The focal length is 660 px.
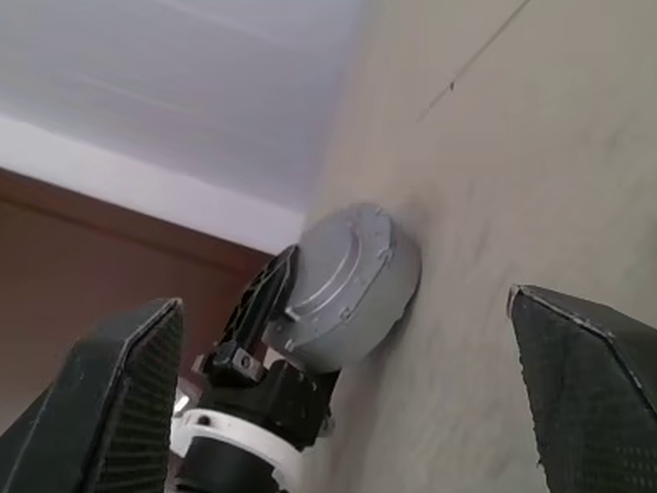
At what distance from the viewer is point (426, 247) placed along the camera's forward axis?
0.348m

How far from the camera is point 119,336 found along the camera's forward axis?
7.7 cm

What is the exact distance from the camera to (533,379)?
98 mm

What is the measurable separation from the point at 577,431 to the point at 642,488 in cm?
1.4

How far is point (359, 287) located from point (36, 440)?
0.249m

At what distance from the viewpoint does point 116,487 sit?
0.066 m

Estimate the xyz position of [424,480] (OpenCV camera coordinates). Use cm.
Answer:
(3.8, 9.4, 26.8)

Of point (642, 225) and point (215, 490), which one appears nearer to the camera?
point (642, 225)

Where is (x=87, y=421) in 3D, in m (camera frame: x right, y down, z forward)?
(-0.024, 0.017, 0.064)

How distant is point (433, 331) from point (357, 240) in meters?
0.056

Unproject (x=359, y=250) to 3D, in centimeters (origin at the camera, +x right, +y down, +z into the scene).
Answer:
(1.4, 0.2, 31.9)

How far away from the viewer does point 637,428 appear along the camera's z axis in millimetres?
69

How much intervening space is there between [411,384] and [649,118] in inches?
6.68

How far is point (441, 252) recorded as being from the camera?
0.322 m

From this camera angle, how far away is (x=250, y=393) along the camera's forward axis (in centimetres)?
30.0

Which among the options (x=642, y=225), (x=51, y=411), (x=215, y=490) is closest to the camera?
(x=51, y=411)

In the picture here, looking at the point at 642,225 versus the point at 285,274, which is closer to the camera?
the point at 642,225

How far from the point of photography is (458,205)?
319mm

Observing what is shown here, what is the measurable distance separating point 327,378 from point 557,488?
0.809 feet

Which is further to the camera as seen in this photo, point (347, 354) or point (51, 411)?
point (347, 354)

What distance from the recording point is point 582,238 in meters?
0.201

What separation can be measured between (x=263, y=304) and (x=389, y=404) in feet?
0.275

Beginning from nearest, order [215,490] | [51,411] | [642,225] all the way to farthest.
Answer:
[51,411]
[642,225]
[215,490]
